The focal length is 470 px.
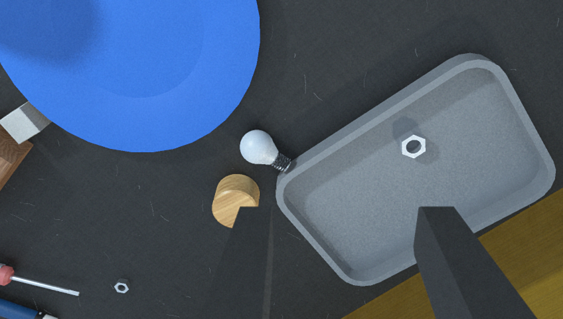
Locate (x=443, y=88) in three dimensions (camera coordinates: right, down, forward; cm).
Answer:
(13.1, -5.7, 37.6)

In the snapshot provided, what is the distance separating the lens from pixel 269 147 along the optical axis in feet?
1.253

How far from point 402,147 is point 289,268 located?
0.559 ft

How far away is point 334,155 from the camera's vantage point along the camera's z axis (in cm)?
40.6

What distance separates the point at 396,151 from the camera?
0.403 meters

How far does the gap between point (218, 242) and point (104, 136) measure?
0.148 meters

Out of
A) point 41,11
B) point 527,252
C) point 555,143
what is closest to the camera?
point 41,11

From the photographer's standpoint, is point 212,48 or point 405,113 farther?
point 405,113

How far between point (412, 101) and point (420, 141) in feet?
0.131

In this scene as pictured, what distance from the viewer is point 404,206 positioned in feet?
1.406

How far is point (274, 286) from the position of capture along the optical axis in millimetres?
480

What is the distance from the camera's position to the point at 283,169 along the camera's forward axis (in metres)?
0.393

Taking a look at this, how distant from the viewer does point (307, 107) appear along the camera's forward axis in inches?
15.31

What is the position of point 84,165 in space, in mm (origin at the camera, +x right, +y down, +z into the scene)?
(-177, 5, 418)

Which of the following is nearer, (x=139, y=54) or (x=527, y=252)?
(x=139, y=54)

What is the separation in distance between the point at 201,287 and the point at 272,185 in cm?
14.4

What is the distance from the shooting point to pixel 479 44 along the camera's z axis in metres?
0.362
